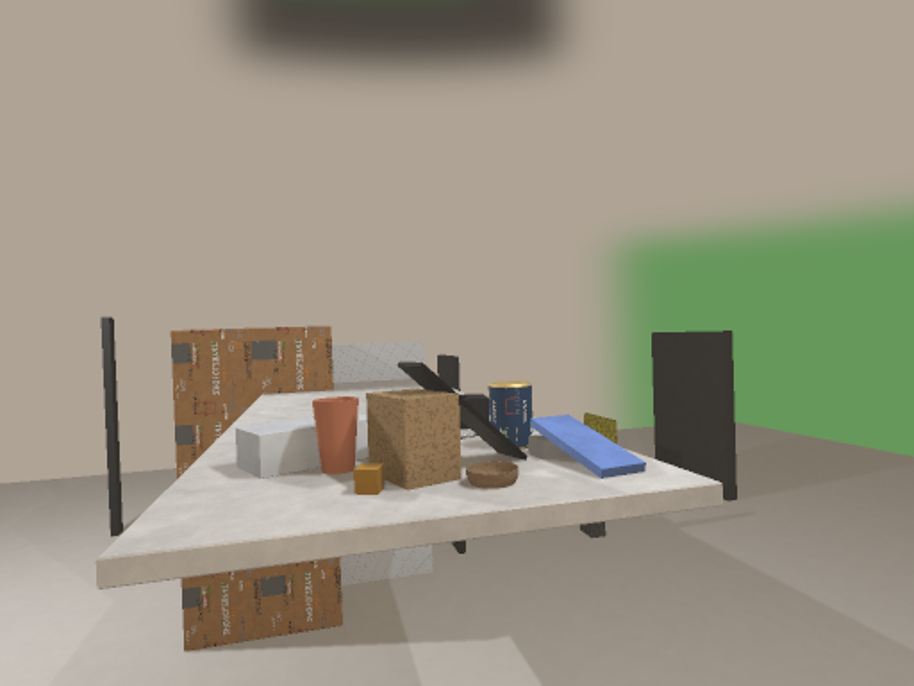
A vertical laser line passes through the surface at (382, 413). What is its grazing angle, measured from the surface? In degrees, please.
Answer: Approx. 0°
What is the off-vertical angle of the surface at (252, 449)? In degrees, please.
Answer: Approx. 0°
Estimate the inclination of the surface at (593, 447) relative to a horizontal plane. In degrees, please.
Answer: Approx. 13°
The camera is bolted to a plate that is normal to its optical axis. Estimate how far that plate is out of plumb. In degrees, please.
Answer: Approx. 1°
